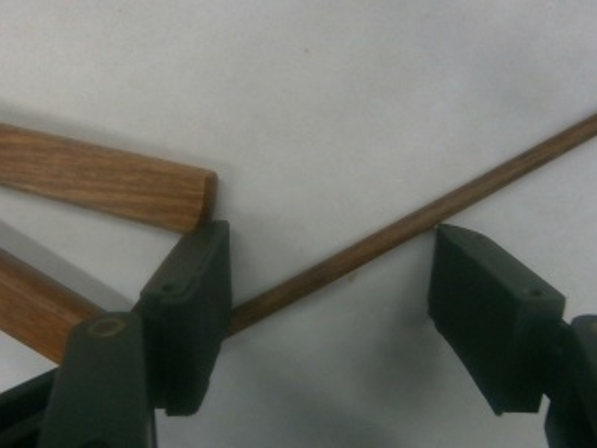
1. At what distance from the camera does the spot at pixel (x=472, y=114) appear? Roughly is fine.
103mm
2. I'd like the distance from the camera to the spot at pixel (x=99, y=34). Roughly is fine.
101mm
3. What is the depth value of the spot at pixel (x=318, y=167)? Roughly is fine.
104mm
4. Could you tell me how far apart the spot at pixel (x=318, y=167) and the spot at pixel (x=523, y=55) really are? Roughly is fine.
58mm
